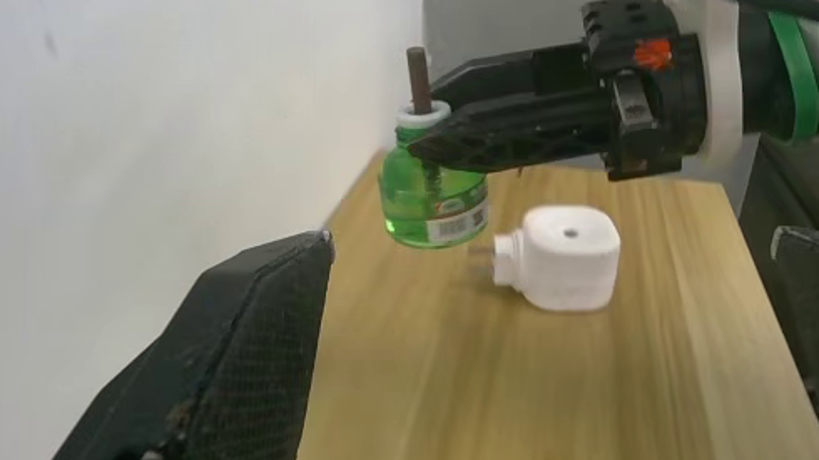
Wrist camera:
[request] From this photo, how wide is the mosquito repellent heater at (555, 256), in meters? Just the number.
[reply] 0.073
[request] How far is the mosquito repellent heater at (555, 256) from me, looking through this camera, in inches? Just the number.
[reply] 14.7
